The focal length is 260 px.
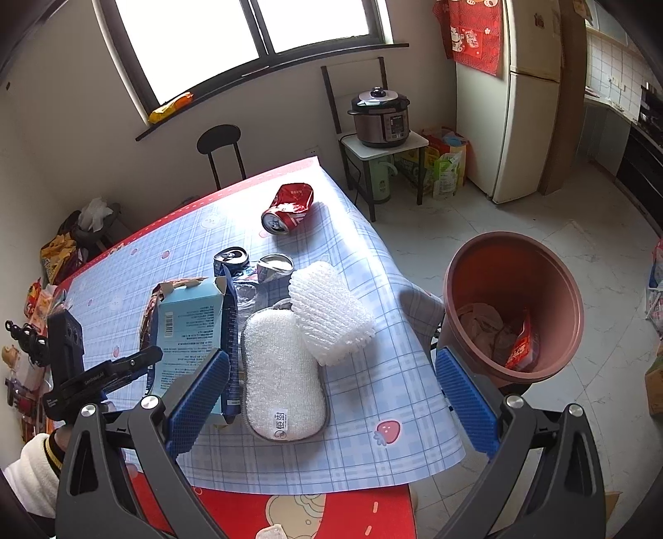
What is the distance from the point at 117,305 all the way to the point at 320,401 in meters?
0.544

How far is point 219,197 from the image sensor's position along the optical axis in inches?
22.92

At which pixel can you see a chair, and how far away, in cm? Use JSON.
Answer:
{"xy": [219, 139], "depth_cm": 99.1}

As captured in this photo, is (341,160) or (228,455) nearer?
(228,455)

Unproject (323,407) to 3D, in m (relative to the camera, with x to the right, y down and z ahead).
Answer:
(-0.007, 0.140, 0.247)

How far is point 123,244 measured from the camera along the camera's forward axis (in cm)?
61.9

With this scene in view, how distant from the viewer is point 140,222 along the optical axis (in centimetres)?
128.0

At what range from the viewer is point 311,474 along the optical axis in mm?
214

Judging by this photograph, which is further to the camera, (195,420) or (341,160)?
(341,160)

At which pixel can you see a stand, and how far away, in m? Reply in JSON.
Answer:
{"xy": [351, 146], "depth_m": 1.184}

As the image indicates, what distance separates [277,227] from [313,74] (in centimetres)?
115.0

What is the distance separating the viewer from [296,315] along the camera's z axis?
10.45 inches

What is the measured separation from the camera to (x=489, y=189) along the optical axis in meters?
1.296

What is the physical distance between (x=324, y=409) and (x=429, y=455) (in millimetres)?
121

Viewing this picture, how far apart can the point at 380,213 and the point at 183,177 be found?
118.4 cm

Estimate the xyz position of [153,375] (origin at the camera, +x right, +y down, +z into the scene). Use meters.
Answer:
(-0.221, 0.124, 0.244)

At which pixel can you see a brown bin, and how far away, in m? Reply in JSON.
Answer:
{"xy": [514, 307], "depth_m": 0.439}

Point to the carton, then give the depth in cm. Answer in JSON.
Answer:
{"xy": [186, 327], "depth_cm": 26.1}

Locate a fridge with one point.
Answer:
(526, 103)

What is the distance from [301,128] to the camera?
1263mm

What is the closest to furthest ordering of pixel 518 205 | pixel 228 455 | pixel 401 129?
pixel 228 455, pixel 401 129, pixel 518 205

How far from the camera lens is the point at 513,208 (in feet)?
4.189
